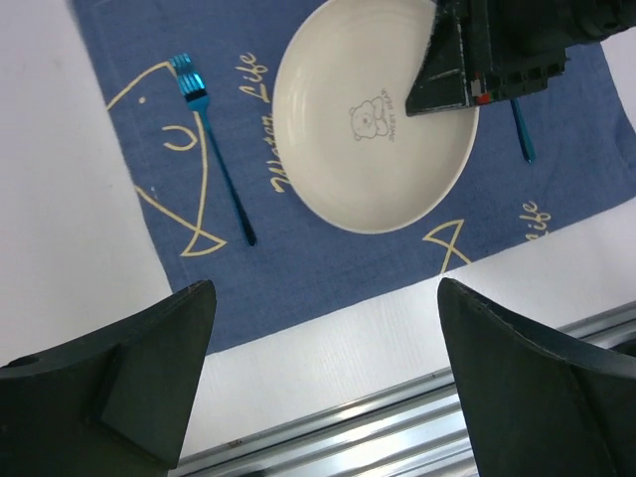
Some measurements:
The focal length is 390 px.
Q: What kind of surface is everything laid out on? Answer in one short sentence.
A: Everything is laid out on a plain white tabletop.
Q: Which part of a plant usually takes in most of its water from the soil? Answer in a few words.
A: The roots
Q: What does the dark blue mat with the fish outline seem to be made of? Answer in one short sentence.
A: It seems to be made of woven fabric.
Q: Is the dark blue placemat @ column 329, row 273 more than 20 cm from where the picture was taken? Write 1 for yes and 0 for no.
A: 1
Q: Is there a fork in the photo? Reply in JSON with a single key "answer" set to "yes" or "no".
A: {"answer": "yes"}
